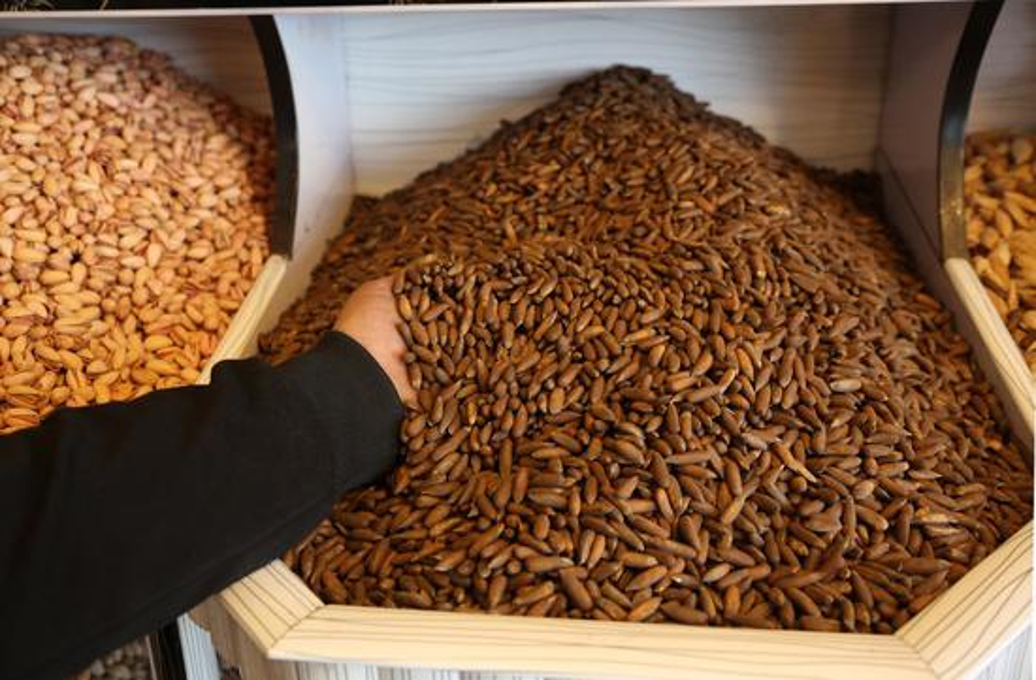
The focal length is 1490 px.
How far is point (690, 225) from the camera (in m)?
1.175
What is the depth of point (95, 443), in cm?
93.8
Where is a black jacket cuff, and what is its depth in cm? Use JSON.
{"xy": [351, 407], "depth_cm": 103.3}
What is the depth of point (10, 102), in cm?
127.5
